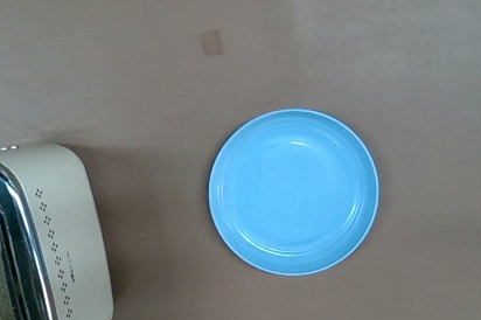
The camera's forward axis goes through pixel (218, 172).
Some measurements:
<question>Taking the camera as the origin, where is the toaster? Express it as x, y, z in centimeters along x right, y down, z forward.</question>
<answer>-16.8, 2.1, 39.4</answer>
